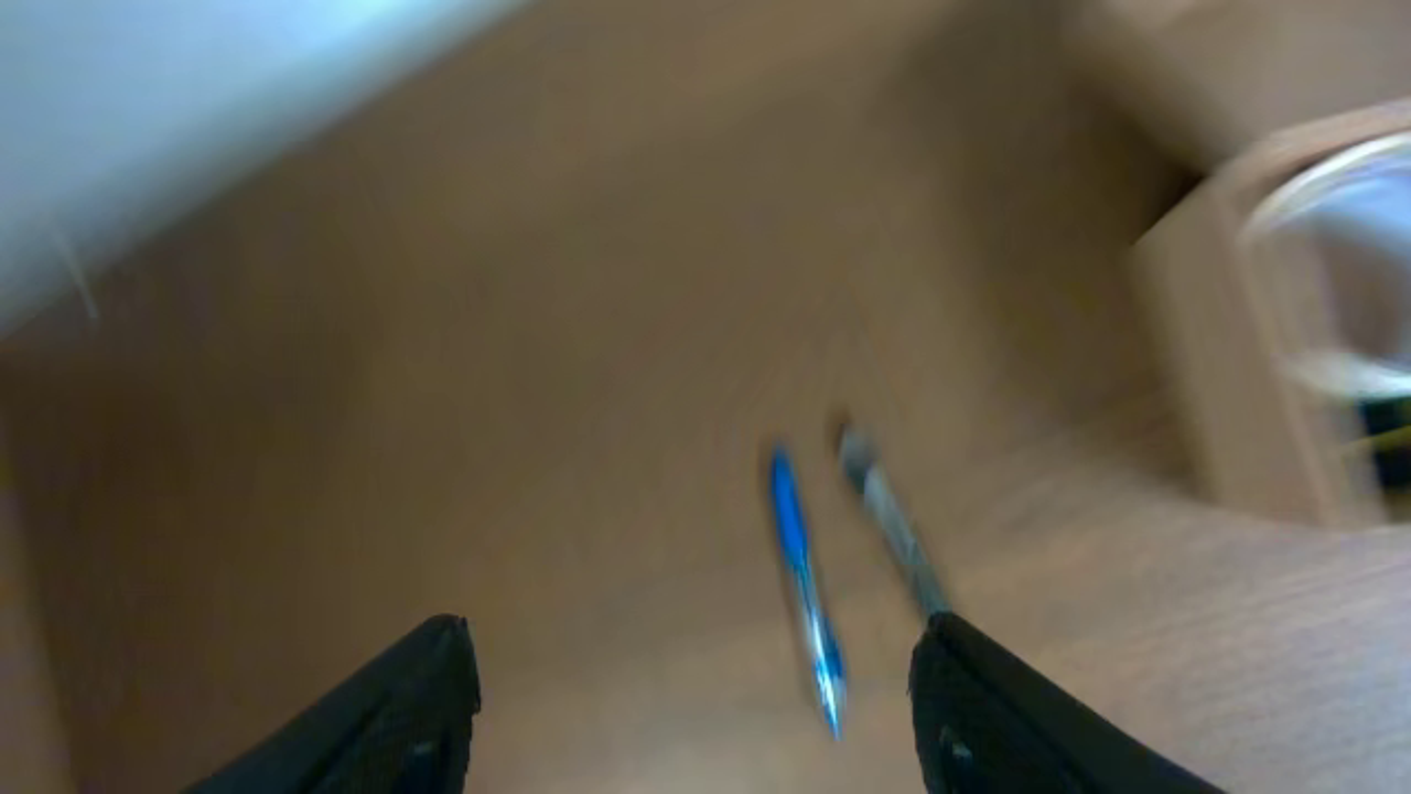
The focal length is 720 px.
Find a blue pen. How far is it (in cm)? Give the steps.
Location: (830, 676)
Edges: (774, 456), (839, 715)
Apparent span = √((839 − 774)² + (715 − 456)²) = 267 px
True span ≈ 13.3 cm
Depth = focal length × true span / apparent span = 720 × 13.3 / 267 = 35.9 cm
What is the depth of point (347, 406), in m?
0.448
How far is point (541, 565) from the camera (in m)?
0.405
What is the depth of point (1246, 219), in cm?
25.7
